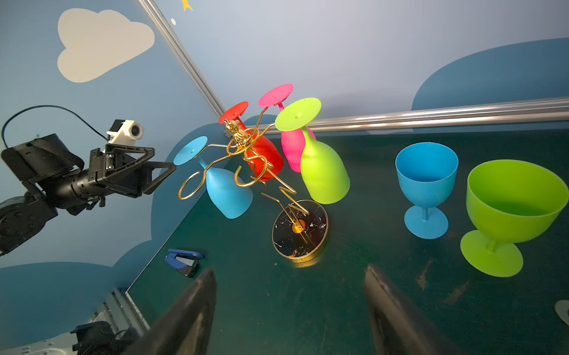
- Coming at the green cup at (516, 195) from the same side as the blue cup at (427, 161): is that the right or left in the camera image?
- Left.
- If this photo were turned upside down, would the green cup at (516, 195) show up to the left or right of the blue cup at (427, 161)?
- Left.
